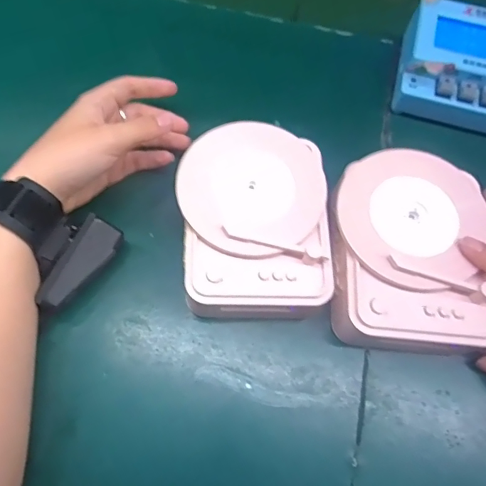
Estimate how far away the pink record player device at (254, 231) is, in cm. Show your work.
Edges: (254, 122), (254, 317)
True size ≈ 14.0 cm
Size in the image = 317 - 122 = 195 px
Focal length ≈ 450 px
Distance from the camera = focal length * true size / size in the image = 450 * 14.0 / 195 = 32.3 cm
